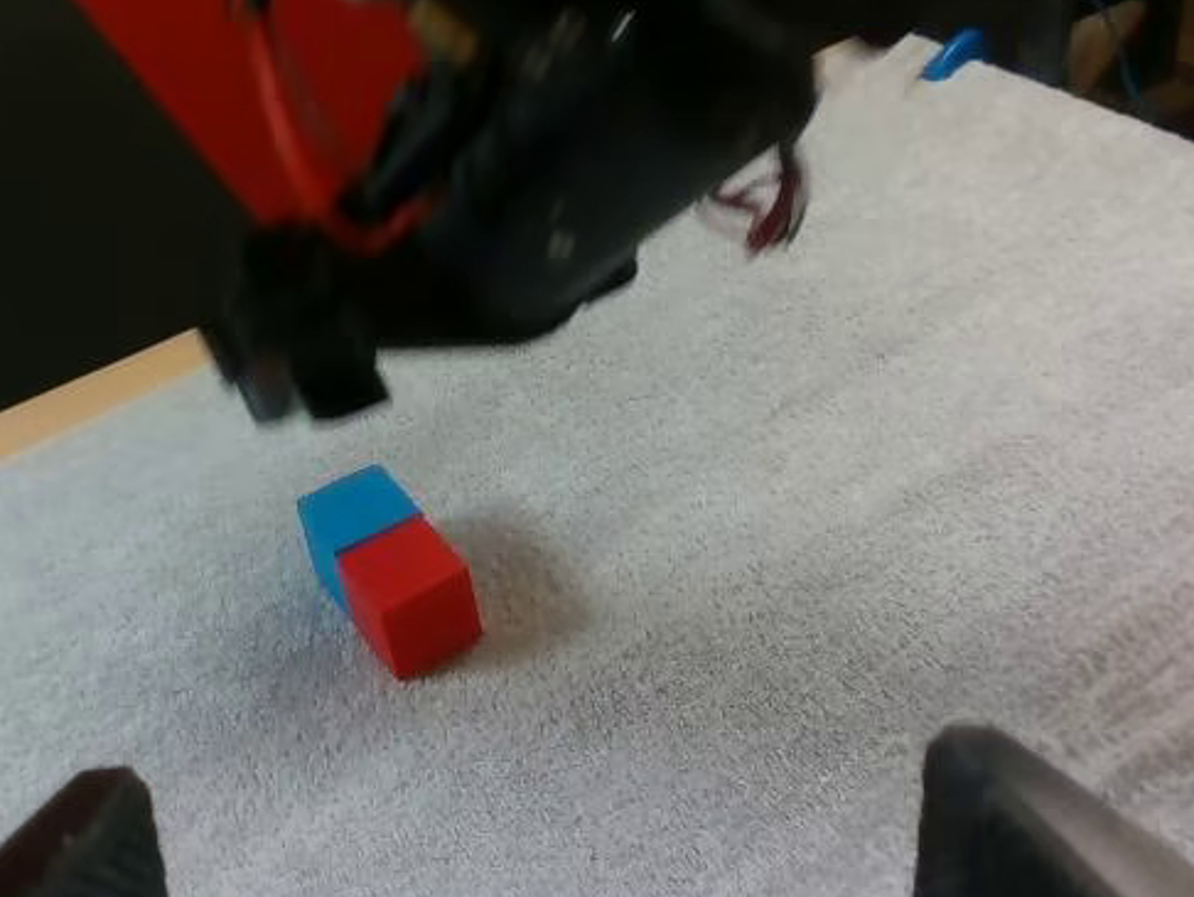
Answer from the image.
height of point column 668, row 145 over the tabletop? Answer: 27.7 centimeters
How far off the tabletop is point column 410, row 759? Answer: 0.0 centimeters
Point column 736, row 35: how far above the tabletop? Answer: 30.1 centimeters
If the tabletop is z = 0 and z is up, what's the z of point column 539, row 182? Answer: 26.6 centimeters
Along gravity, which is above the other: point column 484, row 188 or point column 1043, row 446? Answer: point column 484, row 188
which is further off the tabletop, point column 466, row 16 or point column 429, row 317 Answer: point column 466, row 16
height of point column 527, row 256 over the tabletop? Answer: 24.2 centimeters
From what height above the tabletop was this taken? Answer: 43.4 centimeters
